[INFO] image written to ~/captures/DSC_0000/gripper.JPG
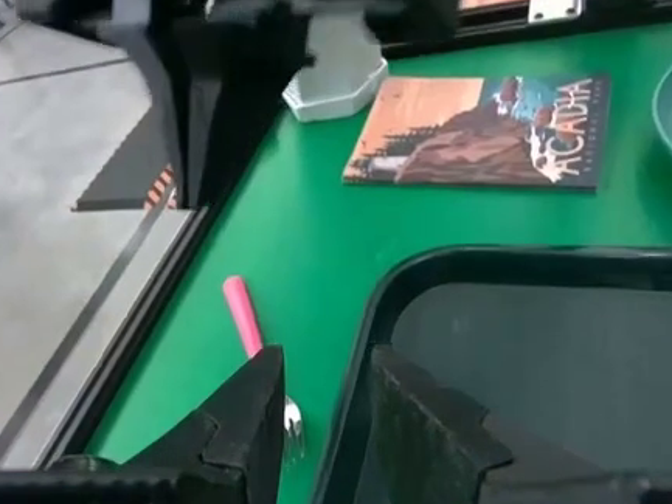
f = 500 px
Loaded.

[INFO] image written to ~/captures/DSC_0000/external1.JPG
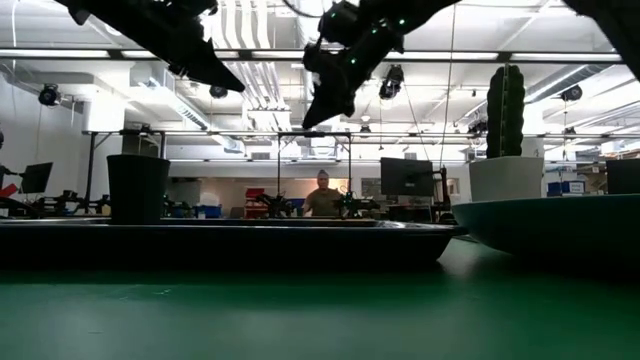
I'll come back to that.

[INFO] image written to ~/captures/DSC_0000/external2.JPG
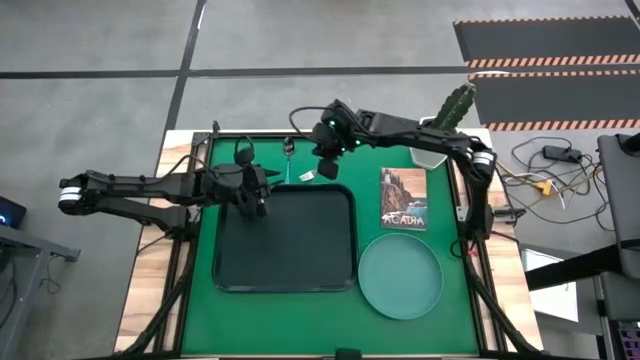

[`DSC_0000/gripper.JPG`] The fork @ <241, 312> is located 30.7 cm from the end effector's fingertips.
